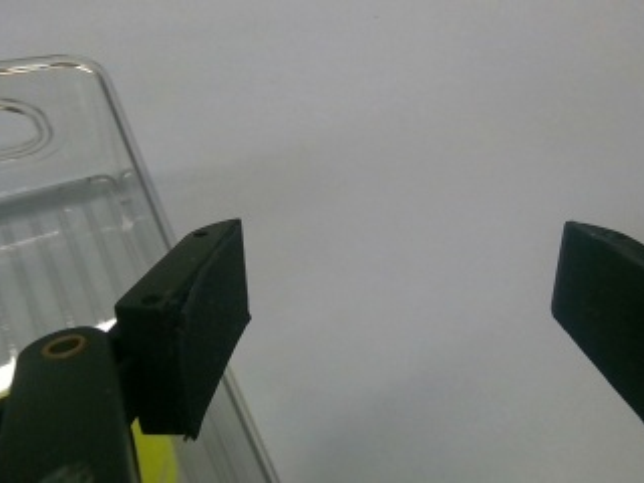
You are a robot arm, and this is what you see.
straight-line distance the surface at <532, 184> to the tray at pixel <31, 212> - 11.2in.
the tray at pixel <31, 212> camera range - 7.9in.
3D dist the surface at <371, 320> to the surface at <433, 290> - 1.7in.
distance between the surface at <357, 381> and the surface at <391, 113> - 6.4in.
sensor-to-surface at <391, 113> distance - 10.8in.
